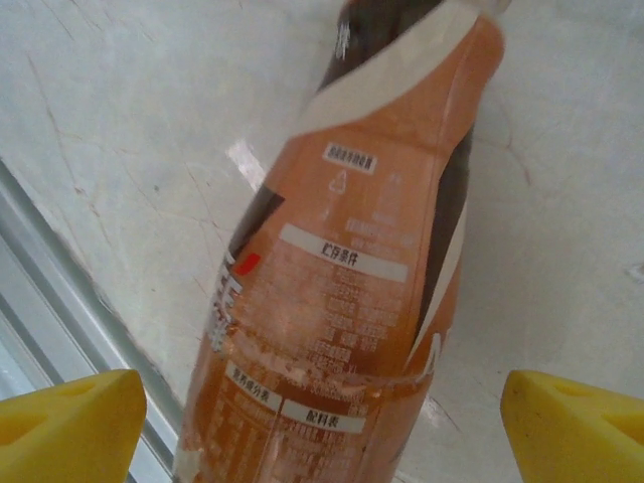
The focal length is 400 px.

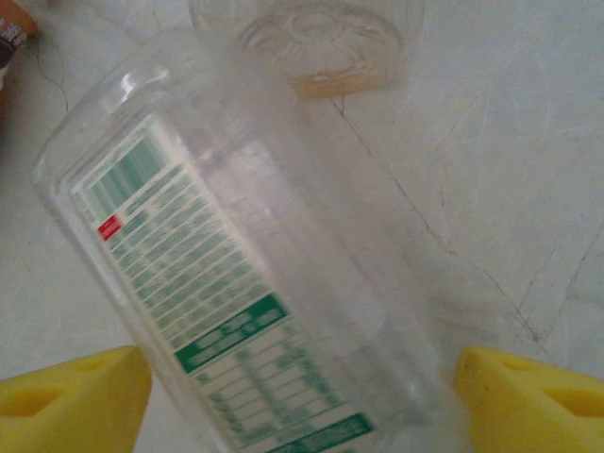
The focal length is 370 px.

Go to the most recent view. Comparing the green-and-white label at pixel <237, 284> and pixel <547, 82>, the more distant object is pixel <547, 82>.
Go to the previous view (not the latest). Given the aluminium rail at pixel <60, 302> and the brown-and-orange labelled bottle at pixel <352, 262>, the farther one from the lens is the aluminium rail.
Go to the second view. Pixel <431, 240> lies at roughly 0.122 metres from the camera.
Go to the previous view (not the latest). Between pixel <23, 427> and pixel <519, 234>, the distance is 0.121 metres.
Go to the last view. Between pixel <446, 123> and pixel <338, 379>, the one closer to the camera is pixel <338, 379>.
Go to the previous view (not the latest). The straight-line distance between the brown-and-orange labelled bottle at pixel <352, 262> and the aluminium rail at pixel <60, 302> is 0.153 metres.
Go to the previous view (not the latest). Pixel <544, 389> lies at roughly 0.077 metres from the camera.
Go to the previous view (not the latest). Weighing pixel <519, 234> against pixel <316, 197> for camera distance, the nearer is pixel <316, 197>.
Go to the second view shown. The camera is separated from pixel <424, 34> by 0.126 metres.
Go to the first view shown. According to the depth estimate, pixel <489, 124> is 0.105 metres from the camera.
